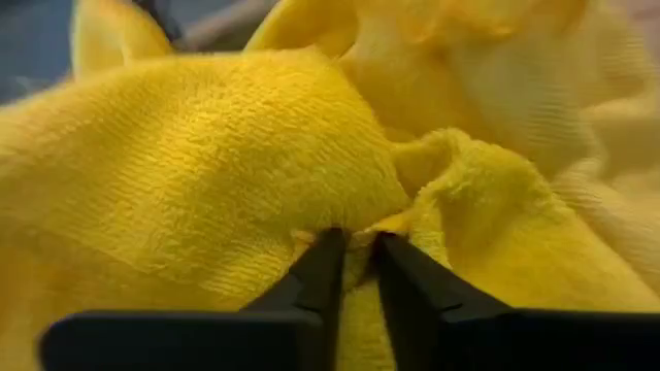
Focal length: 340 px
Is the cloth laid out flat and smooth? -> No, it is bunched up in folds.
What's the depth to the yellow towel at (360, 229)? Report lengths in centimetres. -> 10.1
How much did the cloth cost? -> The photo doesn't show the cloth's price, so I can't tell.
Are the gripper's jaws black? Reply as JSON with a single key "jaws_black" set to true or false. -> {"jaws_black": true}
